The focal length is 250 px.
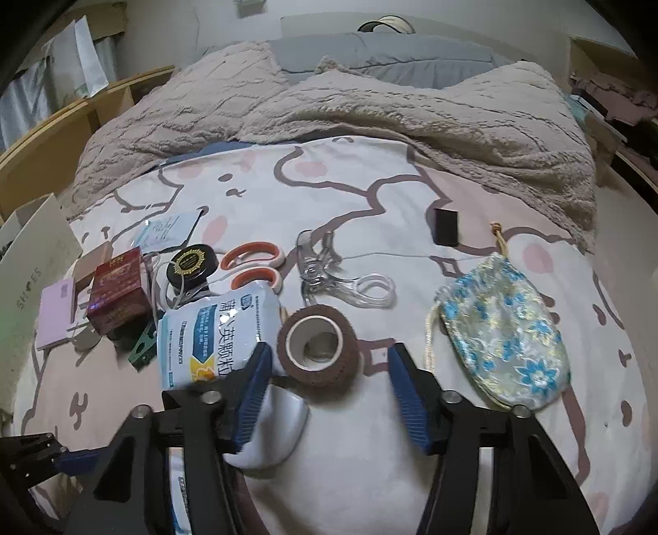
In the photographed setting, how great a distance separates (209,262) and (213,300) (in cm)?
4.2

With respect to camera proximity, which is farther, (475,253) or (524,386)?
(475,253)

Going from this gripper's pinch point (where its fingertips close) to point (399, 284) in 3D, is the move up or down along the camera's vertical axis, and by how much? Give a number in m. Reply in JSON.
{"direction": "up", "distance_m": 0.036}

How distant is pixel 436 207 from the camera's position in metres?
0.245

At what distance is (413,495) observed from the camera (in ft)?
0.294

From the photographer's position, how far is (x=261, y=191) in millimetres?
287

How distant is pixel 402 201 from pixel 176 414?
0.857 feet

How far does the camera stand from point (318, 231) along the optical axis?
224 millimetres

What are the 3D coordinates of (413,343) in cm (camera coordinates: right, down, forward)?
(4.9, 3.6, 14.5)

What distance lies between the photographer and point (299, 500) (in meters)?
0.094

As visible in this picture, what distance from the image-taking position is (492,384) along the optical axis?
111 mm

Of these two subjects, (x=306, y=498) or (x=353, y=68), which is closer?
(x=306, y=498)

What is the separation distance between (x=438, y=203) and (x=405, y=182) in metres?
0.050

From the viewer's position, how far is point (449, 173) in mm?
287

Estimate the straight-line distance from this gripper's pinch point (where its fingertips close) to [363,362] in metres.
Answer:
0.024

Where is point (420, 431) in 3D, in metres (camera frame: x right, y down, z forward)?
(0.029, 0.048, 0.069)

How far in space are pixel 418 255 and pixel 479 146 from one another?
0.672 ft

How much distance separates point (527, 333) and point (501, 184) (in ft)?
0.735

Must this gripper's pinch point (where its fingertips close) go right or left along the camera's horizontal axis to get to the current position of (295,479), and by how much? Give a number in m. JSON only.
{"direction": "left", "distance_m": 0.019}

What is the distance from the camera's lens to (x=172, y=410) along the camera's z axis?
0.222 feet

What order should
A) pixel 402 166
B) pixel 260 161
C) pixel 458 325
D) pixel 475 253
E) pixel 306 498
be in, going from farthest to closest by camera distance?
pixel 260 161, pixel 402 166, pixel 475 253, pixel 458 325, pixel 306 498

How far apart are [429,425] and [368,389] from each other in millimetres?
68

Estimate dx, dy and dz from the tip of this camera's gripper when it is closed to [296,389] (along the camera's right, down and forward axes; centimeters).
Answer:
(-2.1, 2.4, 0.6)

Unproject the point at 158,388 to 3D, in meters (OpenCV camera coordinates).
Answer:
(-0.121, 0.073, 0.137)

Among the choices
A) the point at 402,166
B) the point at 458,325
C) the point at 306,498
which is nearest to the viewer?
the point at 306,498

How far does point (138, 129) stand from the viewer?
0.392 meters

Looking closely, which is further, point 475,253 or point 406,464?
point 475,253
